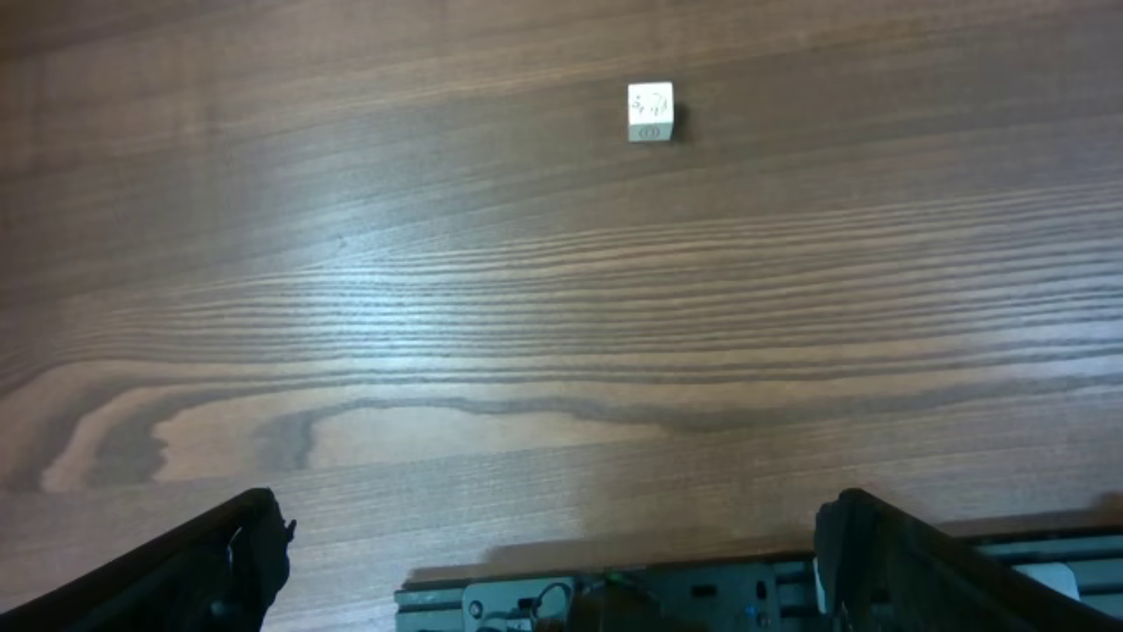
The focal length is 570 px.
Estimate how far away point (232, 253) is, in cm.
44.6
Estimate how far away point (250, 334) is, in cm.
43.6
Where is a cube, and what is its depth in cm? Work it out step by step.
Pixel: (650, 95)
Edges: (650, 83), (650, 141)
Apparent size = 141 − 83 = 58 px
True size ≈ 4.0 cm
Distance from the camera = focal length × true size / apparent size = 570 × 4.0 / 58 = 39.3 cm
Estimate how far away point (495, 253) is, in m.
0.423
